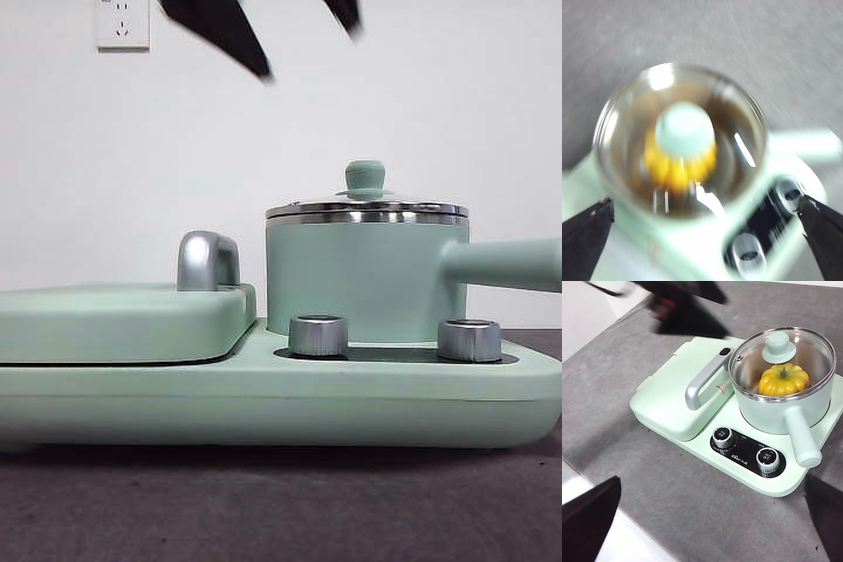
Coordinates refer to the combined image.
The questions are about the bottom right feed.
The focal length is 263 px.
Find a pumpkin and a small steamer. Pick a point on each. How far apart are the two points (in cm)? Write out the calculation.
Pumpkin: pixel (784, 380), depth ≈ 42.3 cm
Small steamer: pixel (778, 418), depth ≈ 39.4 cm
Difference in the image plane ≈ 6.3 cm
Depth difference = 42.3 − 39.4 = 2.9 cm
Distance = √(difference in the image plane² + depth difference²) = √(6.3² + 2.9²) = 6.9 cm
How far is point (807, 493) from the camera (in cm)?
11.9
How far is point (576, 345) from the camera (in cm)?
145.9
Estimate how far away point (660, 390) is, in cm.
51.4
